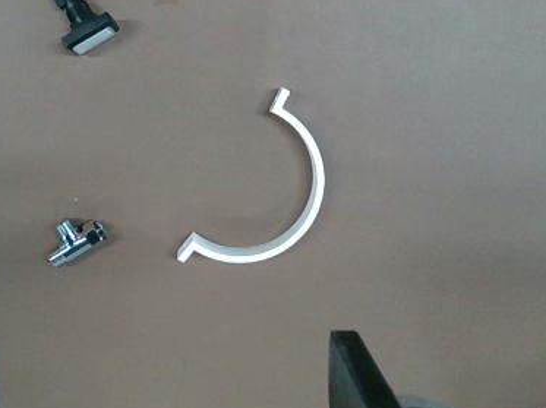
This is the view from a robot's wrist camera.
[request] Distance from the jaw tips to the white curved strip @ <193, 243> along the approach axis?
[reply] 377 millimetres
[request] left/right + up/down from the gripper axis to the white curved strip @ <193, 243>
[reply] 3 millimetres right, 78 millimetres down
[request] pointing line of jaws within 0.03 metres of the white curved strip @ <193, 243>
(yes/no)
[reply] no
